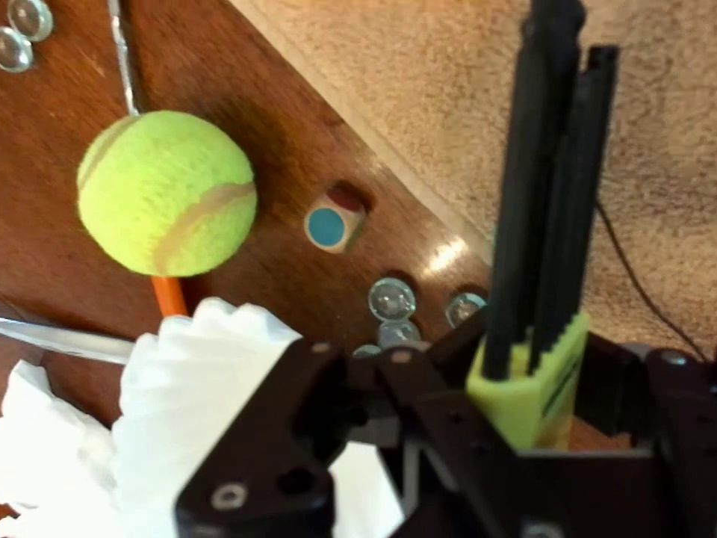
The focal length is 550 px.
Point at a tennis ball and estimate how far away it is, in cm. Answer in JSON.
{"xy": [166, 195], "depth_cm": 19.3}
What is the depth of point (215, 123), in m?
0.234
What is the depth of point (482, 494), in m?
0.077
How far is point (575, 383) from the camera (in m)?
0.133
